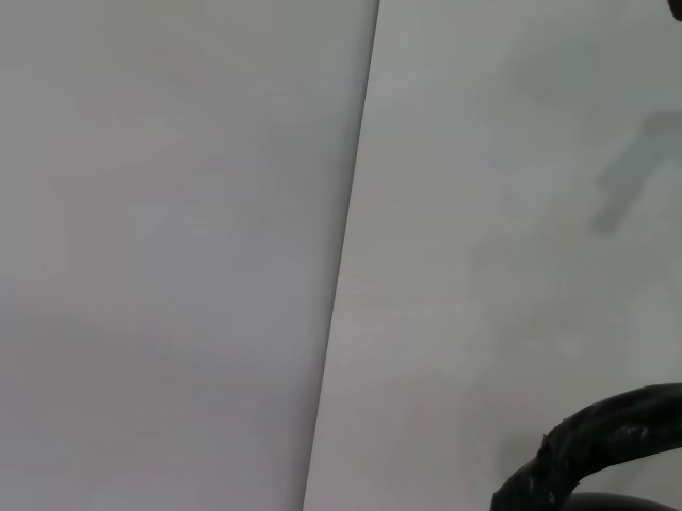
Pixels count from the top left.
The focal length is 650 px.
(1) Guess how far the spot at (639, 228) is from the lens.
(a) 0.148 m
(b) 0.092 m
(c) 0.384 m
(d) 0.238 m
Solution: c
(2) Give me the range from the camera to the spot at (471, 305).
(a) 0.209 m
(b) 0.301 m
(c) 0.433 m
Solution: c
(3) Distance of the spot at (425, 256) from camera < 1 m?
(a) No
(b) Yes
Solution: b
(4) is the spot at (399, 129) more distant from the lens than the spot at (355, 385)
(a) No
(b) Yes
Solution: b
(5) What distance separates the spot at (639, 228) from the spot at (205, 144)?
(a) 0.269 m
(b) 0.169 m
(c) 0.679 m
(d) 0.427 m
Solution: a
(6) What distance separates the spot at (471, 305) from the spot at (155, 488)?
(a) 0.483 m
(b) 0.105 m
(c) 1.037 m
(d) 0.225 m
Solution: d
(7) camera to the spot at (205, 144) distance pls
(a) 0.224 m
(b) 0.769 m
(c) 0.415 m
(d) 0.121 m
Solution: c
(8) Estimate the camera's range to the spot at (155, 488).
(a) 0.539 m
(b) 0.794 m
(c) 1.169 m
(d) 0.366 m
Solution: d
